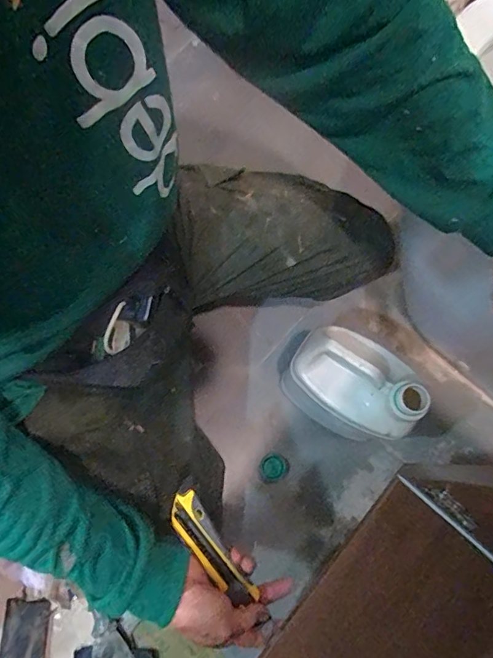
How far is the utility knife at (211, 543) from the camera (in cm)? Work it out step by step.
Edges: (175, 494), (248, 604)
Actual size across the line of sight ≈ 14.3 cm
Apparent size = √((248 - 175)² + (604 - 494)²) = 132 px
Focal length ≈ 450 px
Depth = focal length × actual size / apparent size = 450 × 14.3 / 132 = 48.8 cm
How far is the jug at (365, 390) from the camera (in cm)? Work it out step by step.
Edges: (296, 350), (415, 426)
Actual size across the line of sight ≈ 20.8 cm
Apparent size = √((415 - 296)² + (426 - 350)²) = 141 px
Depth = focal length × actual size / apparent size = 450 × 20.8 / 141 = 66.4 cm
